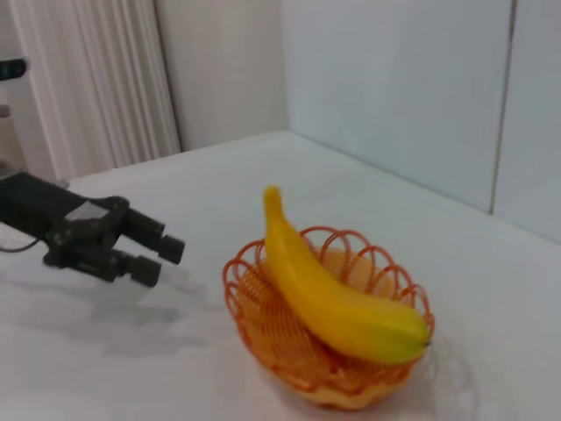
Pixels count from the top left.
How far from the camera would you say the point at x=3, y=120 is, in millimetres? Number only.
1935

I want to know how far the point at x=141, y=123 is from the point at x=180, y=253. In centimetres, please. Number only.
147.1

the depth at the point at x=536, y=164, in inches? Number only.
18.8

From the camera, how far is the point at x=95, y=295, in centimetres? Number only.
46.1

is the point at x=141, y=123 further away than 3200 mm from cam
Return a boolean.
false

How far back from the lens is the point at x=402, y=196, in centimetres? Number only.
59.5

